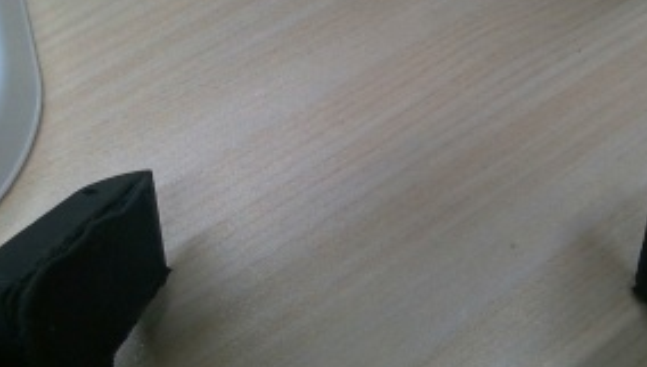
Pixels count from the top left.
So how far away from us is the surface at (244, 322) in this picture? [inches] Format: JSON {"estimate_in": 3.9}
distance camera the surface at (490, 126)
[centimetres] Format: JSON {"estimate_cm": 11.1}
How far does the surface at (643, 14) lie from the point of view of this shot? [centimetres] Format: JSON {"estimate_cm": 12.2}
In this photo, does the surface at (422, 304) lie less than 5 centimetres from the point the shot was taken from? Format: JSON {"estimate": false}
